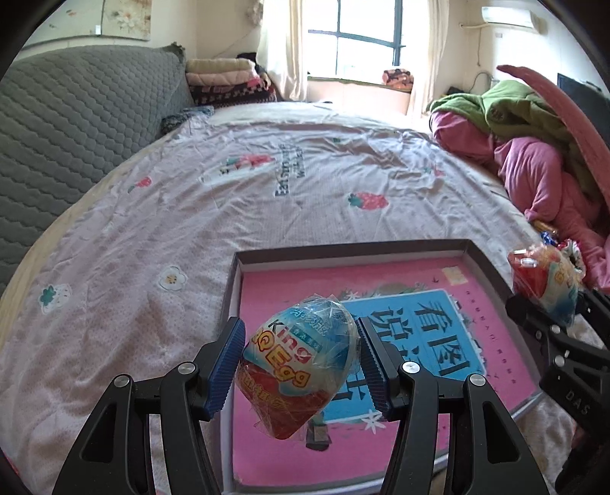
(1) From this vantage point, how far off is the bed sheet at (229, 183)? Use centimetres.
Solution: 39.5
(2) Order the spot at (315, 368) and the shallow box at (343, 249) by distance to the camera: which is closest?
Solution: spot at (315, 368)
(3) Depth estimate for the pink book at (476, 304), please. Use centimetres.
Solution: 21.4
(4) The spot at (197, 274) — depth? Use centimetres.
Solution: 24.9
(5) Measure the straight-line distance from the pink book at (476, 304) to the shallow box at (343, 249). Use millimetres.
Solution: 174
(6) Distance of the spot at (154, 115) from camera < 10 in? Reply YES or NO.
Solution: NO
